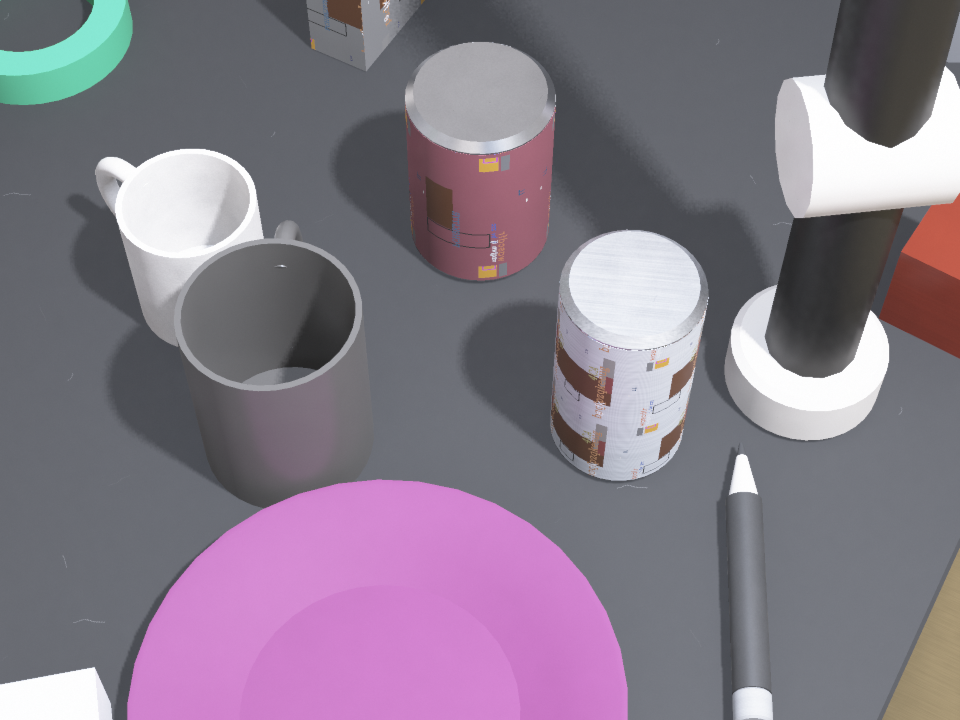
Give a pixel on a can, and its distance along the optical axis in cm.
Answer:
[480,159], 82.0 cm

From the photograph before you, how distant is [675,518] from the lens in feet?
2.712

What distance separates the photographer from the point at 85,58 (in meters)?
0.966

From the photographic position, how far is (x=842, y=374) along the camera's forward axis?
83.2 centimetres

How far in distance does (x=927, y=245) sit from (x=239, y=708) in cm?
40.1

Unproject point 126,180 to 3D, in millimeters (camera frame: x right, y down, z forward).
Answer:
(-174, -89, 843)

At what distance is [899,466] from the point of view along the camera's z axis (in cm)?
84.3

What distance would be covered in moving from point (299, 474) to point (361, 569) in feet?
0.175

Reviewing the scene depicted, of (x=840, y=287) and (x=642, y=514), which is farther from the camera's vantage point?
(x=642, y=514)

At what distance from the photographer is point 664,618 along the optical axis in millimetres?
797

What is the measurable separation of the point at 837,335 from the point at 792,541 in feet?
0.334

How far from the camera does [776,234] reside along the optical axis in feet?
3.033

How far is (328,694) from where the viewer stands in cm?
77.1

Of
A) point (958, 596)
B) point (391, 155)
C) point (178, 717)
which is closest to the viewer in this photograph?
point (178, 717)

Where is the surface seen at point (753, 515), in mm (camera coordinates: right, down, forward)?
(129, 74, 808)

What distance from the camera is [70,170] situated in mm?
948

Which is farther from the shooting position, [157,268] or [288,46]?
[288,46]

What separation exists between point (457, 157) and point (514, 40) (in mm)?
207
